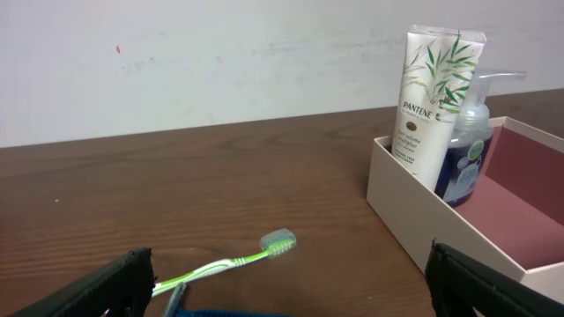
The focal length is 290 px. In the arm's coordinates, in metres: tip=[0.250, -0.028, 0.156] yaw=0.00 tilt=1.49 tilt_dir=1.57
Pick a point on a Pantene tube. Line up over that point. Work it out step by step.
Pantene tube: at (443, 49)
Going straight down, the gripper lands: below the image
Gap right in the image ≈ 0.135 m
Gap up in the image ≈ 0.187 m
Image right, in the arm's axes = (cos(yaw), sin(yaw)) = (cos(0.00), sin(0.00)) = (1.000, 0.000)
Image up, in the arm's axes = (-sin(yaw), cos(yaw)) = (0.000, 1.000)
Move = gap right × image right + gap up × image up = 0.135 × (1.000, 0.000) + 0.187 × (0.000, 1.000) = (0.135, 0.187) m
Target = tip + move = (0.250, -0.028) + (0.135, 0.187) = (0.385, 0.159) m
Length of the move = √(0.135² + 0.187²) = 0.231 m
Lined up to begin with (within 0.02 m)? 0.231 ≥ 0.02, so no
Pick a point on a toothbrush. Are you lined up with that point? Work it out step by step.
Toothbrush: at (278, 241)
Going straight down, the gripper lands: below the image
Gap right in the image ≈ -0.010 m
Gap up in the image ≈ 0.162 m
Image right, in the arm's axes = (cos(yaw), sin(yaw)) = (cos(0.00), sin(0.00)) = (1.000, 0.000)
Image up, in the arm's axes = (-sin(yaw), cos(yaw)) = (0.000, 1.000)
Move = gap right × image right + gap up × image up = -0.010 × (1.000, 0.000) + 0.162 × (0.000, 1.000) = (-0.010, 0.162) m
Target = tip + move = (0.250, -0.028) + (-0.010, 0.162) = (0.240, 0.134) m
Length of the move = √((-0.010)² + 0.162²) = 0.162 m
Lined up (within 0.02 m)? 0.162 ≥ 0.02, so no
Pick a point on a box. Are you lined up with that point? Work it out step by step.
Box: at (504, 227)
Going straight down, the gripper lands: below the image
Gap right in the image ≈ 0.251 m
Gap up in the image ≈ 0.177 m
Image right, in the arm's axes = (cos(yaw), sin(yaw)) = (cos(0.00), sin(0.00)) = (1.000, 0.000)
Image up, in the arm's axes = (-sin(yaw), cos(yaw)) = (0.000, 1.000)
Move = gap right × image right + gap up × image up = 0.251 × (1.000, 0.000) + 0.177 × (0.000, 1.000) = (0.251, 0.177) m
Target = tip + move = (0.250, -0.028) + (0.251, 0.177) = (0.501, 0.149) m
Length of the move = √(0.251² + 0.177²) = 0.307 m
Lined up (within 0.02 m)? 0.307 ≥ 0.02, so no
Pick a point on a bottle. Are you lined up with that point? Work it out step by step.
Bottle: at (471, 140)
Going straight down, the gripper lands: below the image
Gap right in the image ≈ 0.197 m
Gap up in the image ≈ 0.204 m
Image right, in the arm's axes = (cos(yaw), sin(yaw)) = (cos(0.00), sin(0.00)) = (1.000, 0.000)
Image up, in the arm's axes = (-sin(yaw), cos(yaw)) = (0.000, 1.000)
Move = gap right × image right + gap up × image up = 0.197 × (1.000, 0.000) + 0.204 × (0.000, 1.000) = (0.197, 0.204) m
Target = tip + move = (0.250, -0.028) + (0.197, 0.204) = (0.447, 0.176) m
Length of the move = √(0.197² + 0.204²) = 0.284 m
Lined up (within 0.02 m)? 0.284 ≥ 0.02, so no
